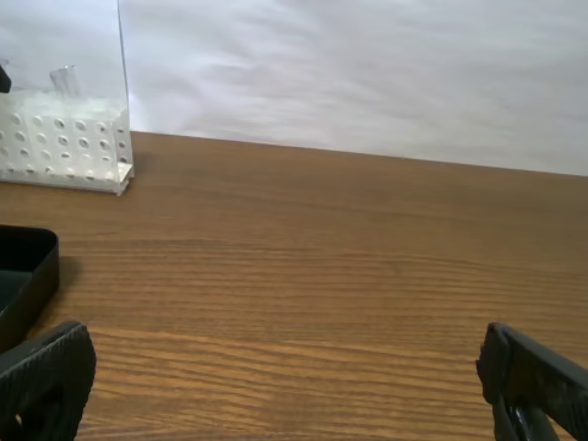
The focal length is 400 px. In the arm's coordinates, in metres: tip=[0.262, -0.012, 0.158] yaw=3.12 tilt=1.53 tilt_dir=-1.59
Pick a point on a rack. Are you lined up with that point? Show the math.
Rack: pixel (36, 146)
Going straight down, the gripper lands: below the image
Error right in the image ≈ -0.266 m
Error up in the image ≈ 0.335 m
Image right, in the arm's axes = (cos(yaw), sin(yaw)) = (cos(3.12), sin(3.12)) = (-1.000, 0.022)
Image up, in the arm's axes = (-sin(yaw), cos(yaw)) = (-0.022, -1.000)
Move = error right × image right + error up × image up = -0.266 × (-1.000, 0.022) + 0.335 × (-0.022, -1.000) = (0.259, -0.341) m
Goal = tip + move = (0.262, -0.012) + (0.259, -0.341) = (0.521, -0.353) m
Length of the move = √(0.259² + (-0.341)²) = 0.428 m
Lined up (within 0.02 m)? 0.428 ≥ 0.02, so no
